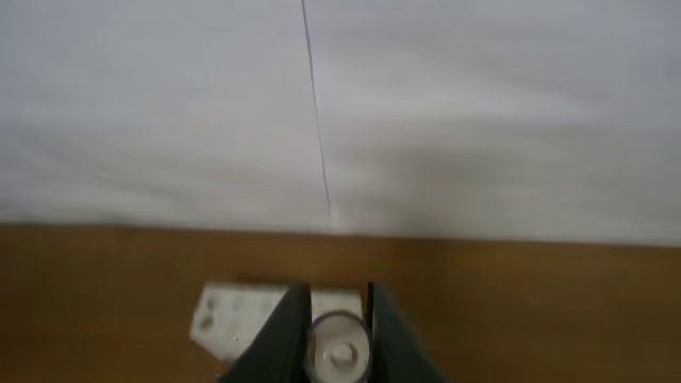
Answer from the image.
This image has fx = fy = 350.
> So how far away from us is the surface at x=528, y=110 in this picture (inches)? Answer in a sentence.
From the viewpoint of this photo, the surface at x=528, y=110 is 13.6 in away.
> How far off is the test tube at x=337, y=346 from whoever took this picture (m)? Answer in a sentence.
Along the camera's viewing axis, the test tube at x=337, y=346 is 0.077 m out.
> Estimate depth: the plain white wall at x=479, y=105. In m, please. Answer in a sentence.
The z-distance from the camera to the plain white wall at x=479, y=105 is 0.347 m.
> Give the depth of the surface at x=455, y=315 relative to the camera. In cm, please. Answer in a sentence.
In camera coordinates, the surface at x=455, y=315 has a depth of 43.9 cm.
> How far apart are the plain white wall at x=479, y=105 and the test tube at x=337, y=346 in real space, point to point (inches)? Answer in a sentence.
The 3D distance between the plain white wall at x=479, y=105 and the test tube at x=337, y=346 comes to 12.9 in.
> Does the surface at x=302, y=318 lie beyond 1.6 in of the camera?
Yes.
